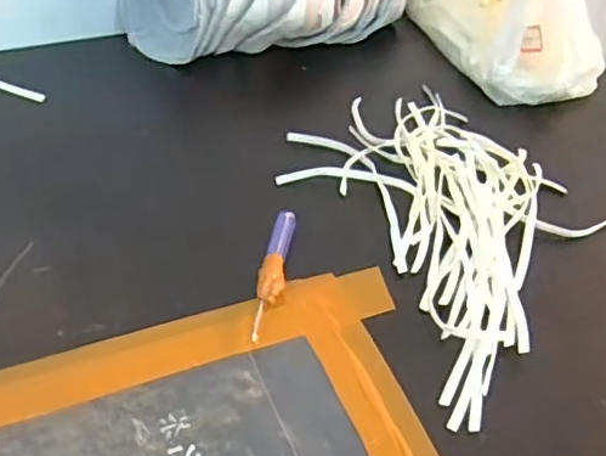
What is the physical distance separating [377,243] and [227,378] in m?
0.188

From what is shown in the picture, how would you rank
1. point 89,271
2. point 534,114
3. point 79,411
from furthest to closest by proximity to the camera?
point 534,114
point 89,271
point 79,411

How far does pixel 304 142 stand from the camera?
24.18 inches

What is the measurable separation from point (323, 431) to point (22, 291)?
22.9cm

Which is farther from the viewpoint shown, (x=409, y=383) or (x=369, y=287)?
(x=369, y=287)

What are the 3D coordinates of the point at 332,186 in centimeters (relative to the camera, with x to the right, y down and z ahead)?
(2.5, -3.4, 57.7)

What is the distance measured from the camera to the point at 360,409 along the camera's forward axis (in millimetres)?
424

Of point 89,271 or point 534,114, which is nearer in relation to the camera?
point 89,271

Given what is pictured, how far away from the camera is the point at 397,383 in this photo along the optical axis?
0.440 metres

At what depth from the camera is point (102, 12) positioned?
0.723 m

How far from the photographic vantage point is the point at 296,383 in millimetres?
437

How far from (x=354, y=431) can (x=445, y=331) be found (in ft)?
0.330

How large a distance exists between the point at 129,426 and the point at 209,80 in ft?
1.301

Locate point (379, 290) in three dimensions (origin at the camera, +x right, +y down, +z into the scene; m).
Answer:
(0.057, 0.046, 0.501)

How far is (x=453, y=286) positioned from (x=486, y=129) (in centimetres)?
25.8

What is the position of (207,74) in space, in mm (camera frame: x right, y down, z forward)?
(-96, -154, 707)

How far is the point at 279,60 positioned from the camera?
741 millimetres

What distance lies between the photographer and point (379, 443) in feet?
1.336

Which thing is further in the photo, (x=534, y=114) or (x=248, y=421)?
(x=534, y=114)

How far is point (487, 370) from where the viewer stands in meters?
0.448

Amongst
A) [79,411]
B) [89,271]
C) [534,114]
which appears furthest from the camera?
[534,114]

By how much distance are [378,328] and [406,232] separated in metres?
0.095

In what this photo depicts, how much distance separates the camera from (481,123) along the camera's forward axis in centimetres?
70.2
